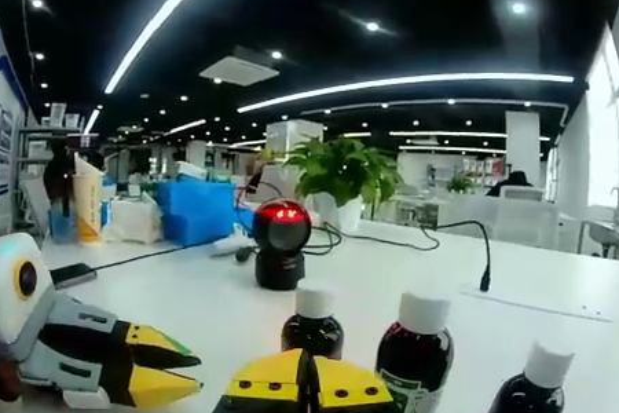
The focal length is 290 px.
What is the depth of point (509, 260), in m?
0.631
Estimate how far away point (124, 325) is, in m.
0.168
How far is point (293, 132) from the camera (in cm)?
474.6
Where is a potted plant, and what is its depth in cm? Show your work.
Location: (347, 174)
Edge pixels: (308, 140), (370, 202)
Apparent size = sqrt((370 - 308)**2 + (202 - 140)**2) = 88 px
Real size ~ 27.2 cm
Depth = focal length * real size / apparent size = 290 * 27.2 / 88 = 89.6 cm
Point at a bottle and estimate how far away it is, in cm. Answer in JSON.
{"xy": [413, 359], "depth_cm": 14.0}
